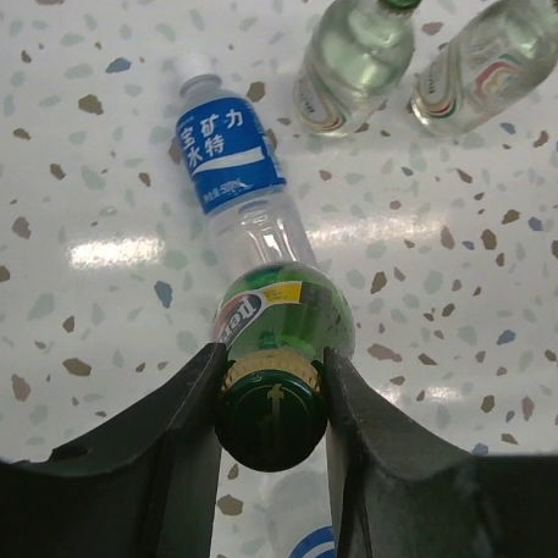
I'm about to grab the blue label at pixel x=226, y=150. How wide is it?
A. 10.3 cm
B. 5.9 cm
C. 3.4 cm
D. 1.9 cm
B
